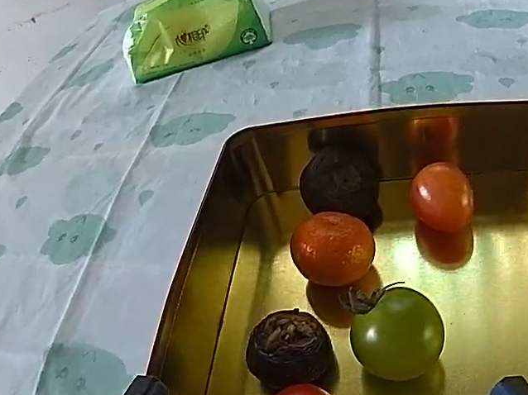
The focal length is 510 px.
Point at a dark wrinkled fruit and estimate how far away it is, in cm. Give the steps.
Position in the image: (289, 349)
Opposite edges: (246, 356), (330, 341)
Apparent size = √((330 - 246)² + (356 - 341)²) = 85 px
Real size ≈ 3.5 cm
Distance = focal length · real size / apparent size = 510 · 3.5 / 85 = 21.0 cm
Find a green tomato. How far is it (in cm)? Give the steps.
Position in the image: (399, 335)
Opposite edges: (363, 366), (434, 306)
Apparent size = √((434 - 363)² + (366 - 306)²) = 93 px
Real size ≈ 3.5 cm
Distance = focal length · real size / apparent size = 510 · 3.5 / 93 = 19.2 cm
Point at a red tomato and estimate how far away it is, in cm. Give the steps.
Position in the image: (440, 189)
Opposite edges: (442, 163), (442, 231)
Apparent size = 231 - 163 = 68 px
Real size ≈ 3.3 cm
Distance = focal length · real size / apparent size = 510 · 3.3 / 68 = 24.8 cm
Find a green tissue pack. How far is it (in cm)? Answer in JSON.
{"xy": [210, 17], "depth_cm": 41.3}
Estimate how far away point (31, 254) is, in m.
0.313
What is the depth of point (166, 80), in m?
0.435
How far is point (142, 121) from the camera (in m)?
0.394
